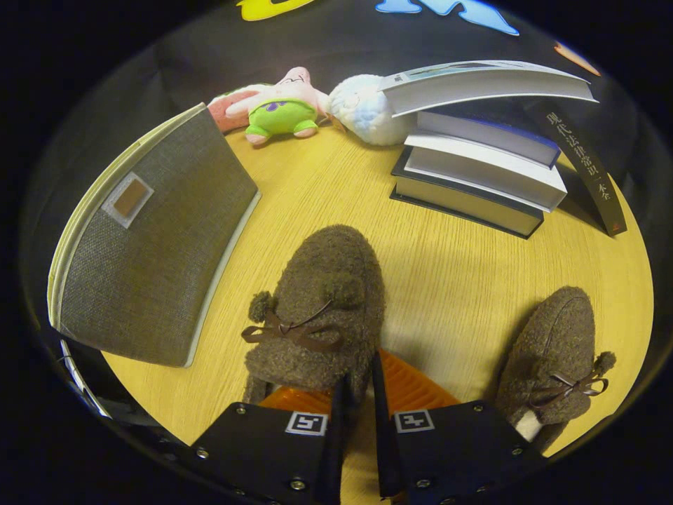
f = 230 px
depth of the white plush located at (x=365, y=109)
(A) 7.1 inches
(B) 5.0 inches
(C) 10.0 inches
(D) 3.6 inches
C
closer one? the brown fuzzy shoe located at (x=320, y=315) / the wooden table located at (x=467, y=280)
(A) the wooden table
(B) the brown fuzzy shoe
B
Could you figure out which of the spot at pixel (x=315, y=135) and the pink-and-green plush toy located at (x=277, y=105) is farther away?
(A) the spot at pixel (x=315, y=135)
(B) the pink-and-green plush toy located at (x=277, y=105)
A
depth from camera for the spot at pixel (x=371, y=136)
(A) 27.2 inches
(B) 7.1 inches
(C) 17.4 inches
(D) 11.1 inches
D
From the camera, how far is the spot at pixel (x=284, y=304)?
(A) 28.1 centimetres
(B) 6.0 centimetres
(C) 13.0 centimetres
C
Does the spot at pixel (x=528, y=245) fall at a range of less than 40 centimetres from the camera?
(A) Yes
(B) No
A
